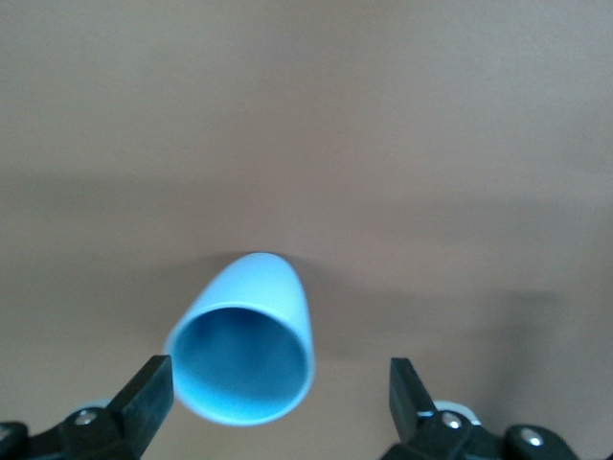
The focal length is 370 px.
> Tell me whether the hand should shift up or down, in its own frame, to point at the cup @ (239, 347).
down
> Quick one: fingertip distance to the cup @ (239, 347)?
approximately 4.3 in
